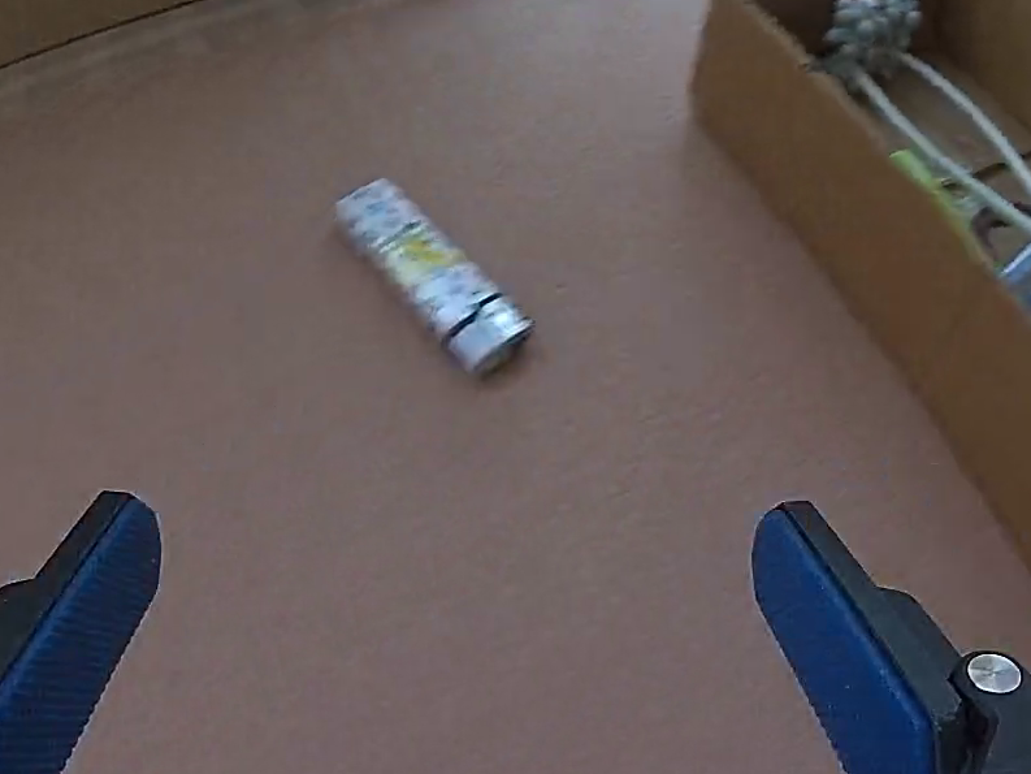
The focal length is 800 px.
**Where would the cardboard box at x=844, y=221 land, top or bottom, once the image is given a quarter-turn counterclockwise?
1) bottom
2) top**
2) top

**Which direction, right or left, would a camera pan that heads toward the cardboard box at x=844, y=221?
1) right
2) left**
1) right

